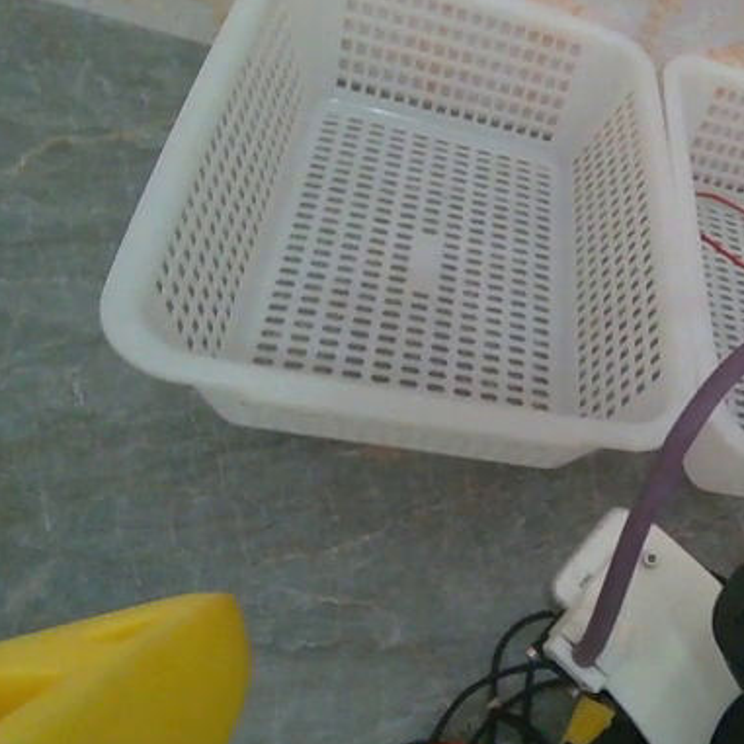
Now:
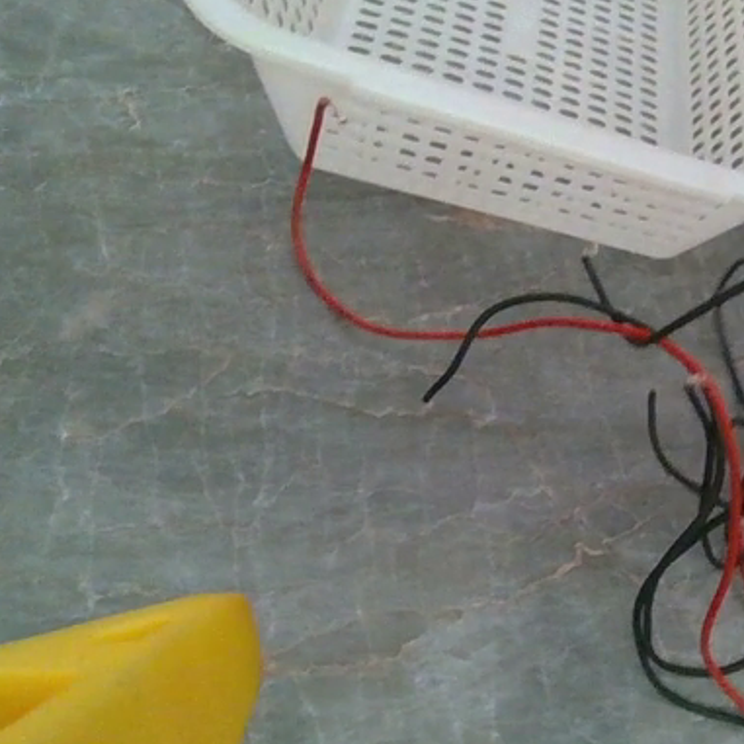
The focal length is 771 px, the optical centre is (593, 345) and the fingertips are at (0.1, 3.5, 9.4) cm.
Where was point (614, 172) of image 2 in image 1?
[475, 434]
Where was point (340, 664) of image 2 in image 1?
out of view
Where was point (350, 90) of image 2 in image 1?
[248, 399]
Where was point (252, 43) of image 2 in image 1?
[166, 372]
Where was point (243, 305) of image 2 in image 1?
[170, 559]
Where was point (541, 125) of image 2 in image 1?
[416, 404]
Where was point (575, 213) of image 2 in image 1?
[459, 450]
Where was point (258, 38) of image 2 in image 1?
[171, 366]
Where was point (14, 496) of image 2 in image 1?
out of view
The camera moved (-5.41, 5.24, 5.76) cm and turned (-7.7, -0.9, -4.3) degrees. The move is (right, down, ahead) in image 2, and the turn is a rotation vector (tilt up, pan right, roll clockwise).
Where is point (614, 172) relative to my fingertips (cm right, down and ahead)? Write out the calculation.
In image 1: (475, 434)
Lens distortion: small
Without the rotation = (475, 434) rotated by (7.7, 0.9, 4.3) degrees = (486, 321)
Disparity in y = 321 - 172 = 149 px
Pixels from centre = 321 - 345 = -24 px
Depth = (focal length × move down - pixels from centre × move ahead) / disparity = (771 × 5.24 - (-24) × 5.76) / 149 = (4040.04 - (-138.24)) / 149 = 4178.28 / 149 = 28.0 cm
Right of the camera = (x - centre x) × depth / focal length = (614 - 593) × 28.0 / 771 = 0.8 cm
Down from the camera = (y - centre y) × depth / focal length = (172 - 345) × 28.0 / 771 = -6.3 cm
From the fingertips = (right, down, depth) - fingertips = (0.8, -6.3, 28.0) - (0.1, 3.5, 9.4) = (0.7, -9.8, 18.6) cm
If I closed now, would that point be between the fingertips? no
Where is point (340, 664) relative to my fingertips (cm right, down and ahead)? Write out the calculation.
In image 1: out of view, so can't triangulate
Depth ≈ 26.4 cm
Right of the camera ≈ -8.8 cm
Down from the camera ≈ 11.0 cm
From the fingertips = (right, down, depth) - fingertips = (-8.8, 11.0, 26.4) - (0.1, 3.5, 9.4) = (-8.9, 7.5, 17.0) cm
If I closed now, would that point be between the fingertips? no
